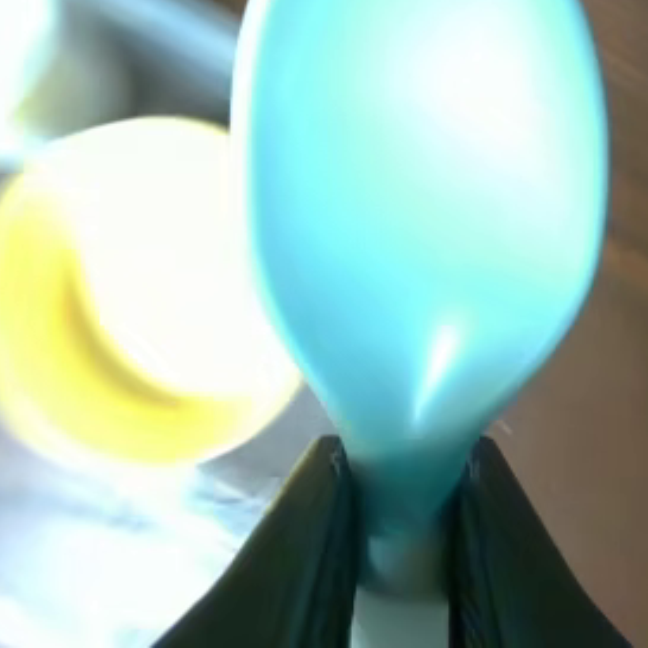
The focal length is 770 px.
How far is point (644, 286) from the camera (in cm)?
31.7
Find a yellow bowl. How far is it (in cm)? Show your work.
Location: (89, 397)
Edges: (64, 140), (162, 462)
Size in pixels = sqrt((162 - 64)^2 + (462 - 140)^2) = 337 px
Physical size ≈ 11.6 cm
Depth = focal length * physical size / size in pixels = 770 * 11.6 / 337 = 26.5 cm
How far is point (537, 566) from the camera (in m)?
0.063
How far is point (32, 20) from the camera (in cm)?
24.8
